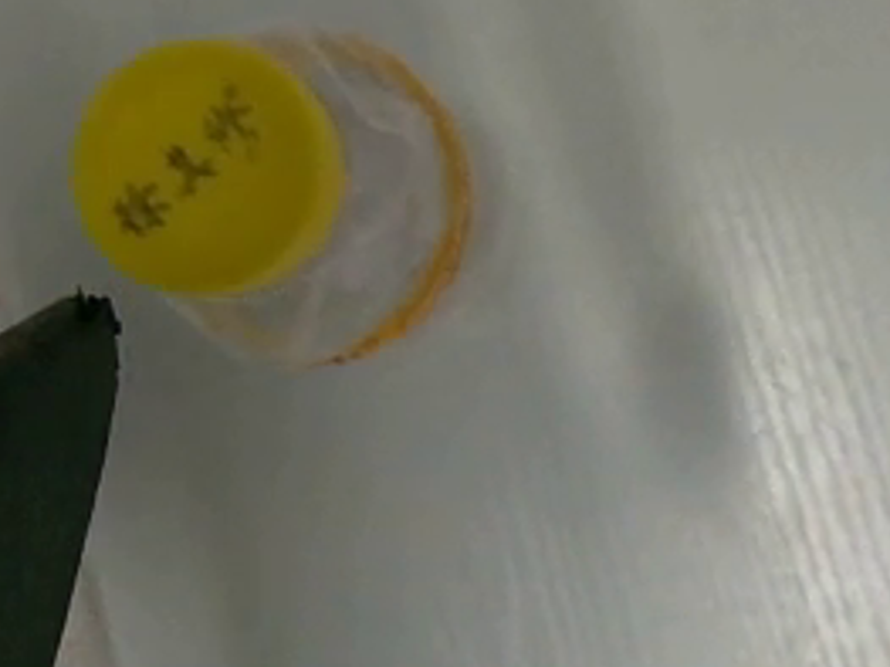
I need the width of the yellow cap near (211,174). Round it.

Around 3cm, I'd say.

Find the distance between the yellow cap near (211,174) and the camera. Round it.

16cm, roughly.

